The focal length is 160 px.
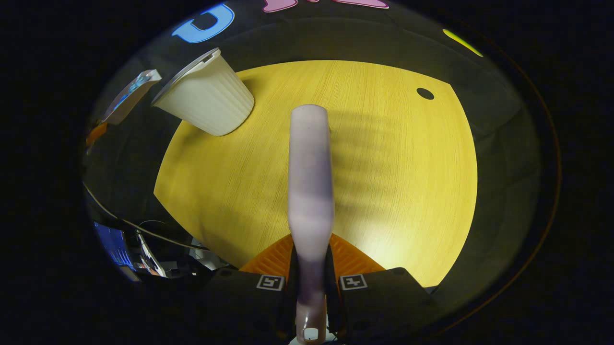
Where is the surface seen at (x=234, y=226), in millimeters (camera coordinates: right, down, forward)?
(-131, 102, 239)

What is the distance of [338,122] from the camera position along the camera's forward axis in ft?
0.771

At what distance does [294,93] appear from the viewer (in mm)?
278

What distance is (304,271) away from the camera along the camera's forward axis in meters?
0.092

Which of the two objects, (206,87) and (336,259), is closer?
(336,259)

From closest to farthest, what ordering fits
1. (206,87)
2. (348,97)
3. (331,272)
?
(331,272), (206,87), (348,97)

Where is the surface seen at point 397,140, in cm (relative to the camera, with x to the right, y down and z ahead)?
(14.2, -6.4, 20.5)

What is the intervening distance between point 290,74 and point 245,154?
0.255 m

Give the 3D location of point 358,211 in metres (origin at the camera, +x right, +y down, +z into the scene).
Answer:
(0.071, 0.056, 0.201)

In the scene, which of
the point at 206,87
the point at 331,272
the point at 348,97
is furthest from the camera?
the point at 348,97

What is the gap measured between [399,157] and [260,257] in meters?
0.227

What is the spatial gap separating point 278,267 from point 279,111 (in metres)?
0.287

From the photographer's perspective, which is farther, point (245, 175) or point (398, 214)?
point (245, 175)

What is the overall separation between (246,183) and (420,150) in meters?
0.300

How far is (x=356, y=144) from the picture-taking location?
22.0 cm

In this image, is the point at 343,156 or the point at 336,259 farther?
the point at 343,156

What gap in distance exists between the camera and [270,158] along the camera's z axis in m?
0.251

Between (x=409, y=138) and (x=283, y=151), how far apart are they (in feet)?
0.692

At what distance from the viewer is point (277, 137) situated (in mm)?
258

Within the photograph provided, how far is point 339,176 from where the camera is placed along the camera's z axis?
0.715ft

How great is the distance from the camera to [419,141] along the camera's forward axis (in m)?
0.196

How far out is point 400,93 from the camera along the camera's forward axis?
224mm

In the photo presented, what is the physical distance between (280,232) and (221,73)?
320 millimetres
